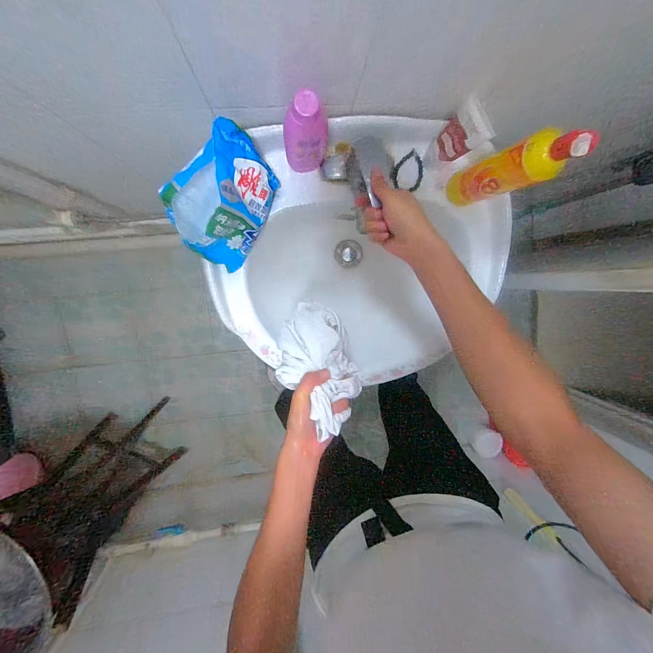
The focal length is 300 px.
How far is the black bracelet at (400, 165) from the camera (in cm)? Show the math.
Edges: (411, 149), (411, 192)
Real size ≈ 7.6 cm
Size in pixels = 192 - 149 = 43 px
Depth = focal length × real size / size in pixels = 300 × 7.6 / 43 = 53.0 cm
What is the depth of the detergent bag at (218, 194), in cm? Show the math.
Edges: (258, 150), (184, 244)
Real size ≈ 17.9 cm
Size in pixels = √((258 - 184)² + (244 - 150)²) = 120 px
Depth = focal length × real size / size in pixels = 300 × 17.9 / 120 = 44.8 cm
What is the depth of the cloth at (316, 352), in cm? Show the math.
Edges: (295, 310), (337, 436)
Real size ≈ 19.4 cm
Size in pixels = √((337 - 295)² + (436 - 310)²) = 133 px
Depth = focal length × real size / size in pixels = 300 × 19.4 / 133 = 43.8 cm
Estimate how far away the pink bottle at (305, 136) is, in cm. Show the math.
Edges: (306, 88), (305, 173)
Real size ≈ 12.0 cm
Size in pixels = √((306 - 305)² + (173 - 88)²) = 85 px
Depth = focal length × real size / size in pixels = 300 × 12.0 / 85 = 42.4 cm
